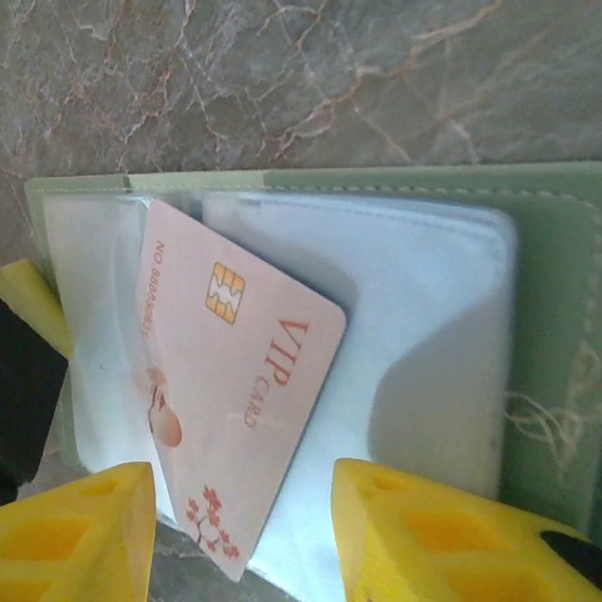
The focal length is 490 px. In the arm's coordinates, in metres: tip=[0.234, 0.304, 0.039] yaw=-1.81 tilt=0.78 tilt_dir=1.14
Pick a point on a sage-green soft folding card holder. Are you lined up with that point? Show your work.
Sage-green soft folding card holder: at (573, 210)
Spot straight below the gripper: (302, 439)
Gap right in the picture ~ 0.041 m
Gap up in the picture ~ 0.053 m
Picture right, in the arm's axes = (cos(yaw), sin(yaw)) = (cos(-1.81), sin(-1.81)) = (-0.237, -0.972)
Picture up, in the arm's axes = (-sin(yaw), cos(yaw)) = (0.972, -0.237)
Move = gap right * picture right + gap up * picture up = 0.041 * (-0.237, -0.972) + 0.053 * (0.972, -0.237) = (0.042, -0.052) m
Target = tip + move = (0.234, 0.304) + (0.042, -0.052) = (0.276, 0.252) m
Length of the move = sqrt(0.042**2 + (-0.052)**2) = 0.067 m
Lined up (within 0.02 m)? 0.067 >= 0.02, so no
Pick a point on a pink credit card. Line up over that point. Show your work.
Pink credit card: at (241, 339)
Spot straight below the gripper: (302, 439)
Gap right in the picture ~ -0.016 m
Gap up in the picture ~ 0.019 m
Picture right, in the arm's axes = (cos(yaw), sin(yaw)) = (cos(-1.81), sin(-1.81)) = (-0.237, -0.972)
Picture up, in the arm's axes = (-sin(yaw), cos(yaw)) = (0.972, -0.237)
Move = gap right * picture right + gap up * picture up = -0.016 * (-0.237, -0.972) + 0.019 * (0.972, -0.237) = (0.022, 0.011) m
Target = tip + move = (0.234, 0.304) + (0.022, 0.011) = (0.256, 0.315) m
Length of the move = sqrt(0.022**2 + 0.011**2) = 0.025 m
Lined up before the move (within 0.02 m)? 0.025 >= 0.02, so no
